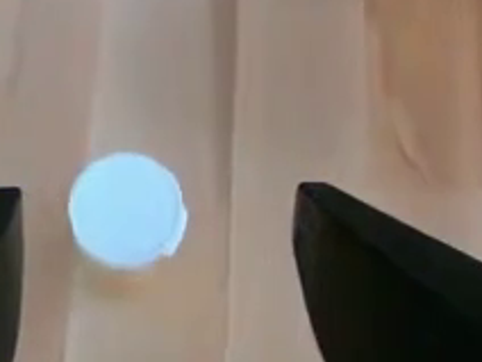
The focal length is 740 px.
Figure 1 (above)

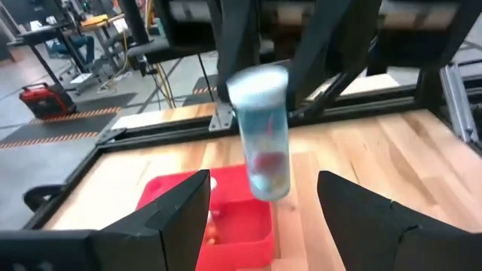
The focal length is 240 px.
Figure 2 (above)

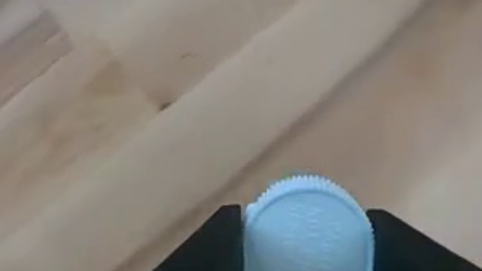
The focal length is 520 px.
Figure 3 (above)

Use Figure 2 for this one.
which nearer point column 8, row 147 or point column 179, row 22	point column 179, row 22
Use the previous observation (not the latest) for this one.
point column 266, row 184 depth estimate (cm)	11.5
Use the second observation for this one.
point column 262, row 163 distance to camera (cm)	10.9
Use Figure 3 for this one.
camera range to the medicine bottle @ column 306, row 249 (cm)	9.5
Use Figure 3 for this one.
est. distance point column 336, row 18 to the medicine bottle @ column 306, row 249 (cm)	13.6
